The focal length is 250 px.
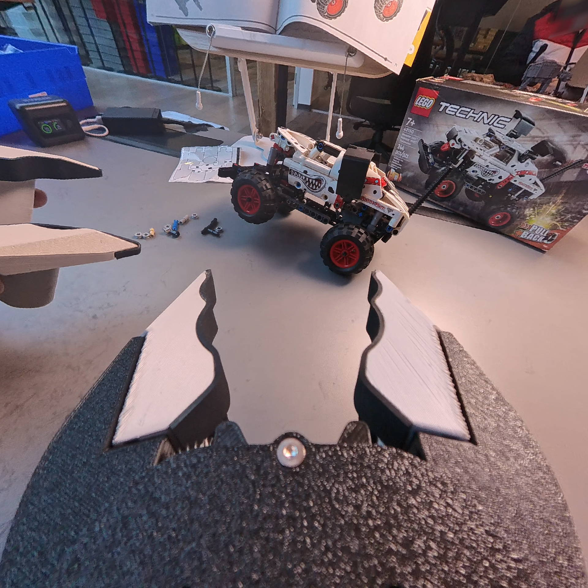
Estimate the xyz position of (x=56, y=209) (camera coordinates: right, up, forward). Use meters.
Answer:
(-0.304, 0.107, 0.315)

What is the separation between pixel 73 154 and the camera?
41.9cm

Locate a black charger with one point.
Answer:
[47, 121]

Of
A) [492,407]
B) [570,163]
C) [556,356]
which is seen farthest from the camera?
[570,163]

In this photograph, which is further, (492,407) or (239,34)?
(239,34)

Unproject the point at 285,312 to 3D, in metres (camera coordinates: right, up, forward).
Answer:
(-0.008, -0.018, 0.238)

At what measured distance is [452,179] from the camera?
368 mm

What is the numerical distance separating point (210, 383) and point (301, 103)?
4076mm

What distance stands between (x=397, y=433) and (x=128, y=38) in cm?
570.5

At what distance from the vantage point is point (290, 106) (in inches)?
129.87

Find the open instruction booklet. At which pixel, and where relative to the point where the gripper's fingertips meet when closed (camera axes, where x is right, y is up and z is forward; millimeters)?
(286, 16), offset (-9, 321, 145)

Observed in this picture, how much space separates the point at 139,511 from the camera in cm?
4.3

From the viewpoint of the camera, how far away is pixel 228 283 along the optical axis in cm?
25.7

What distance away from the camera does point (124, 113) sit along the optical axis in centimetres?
50.1

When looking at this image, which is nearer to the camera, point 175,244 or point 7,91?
point 175,244

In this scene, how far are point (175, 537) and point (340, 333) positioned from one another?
197mm

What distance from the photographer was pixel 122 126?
1.618ft

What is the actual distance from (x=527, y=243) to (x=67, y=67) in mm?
908

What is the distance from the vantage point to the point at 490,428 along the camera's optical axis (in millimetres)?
60
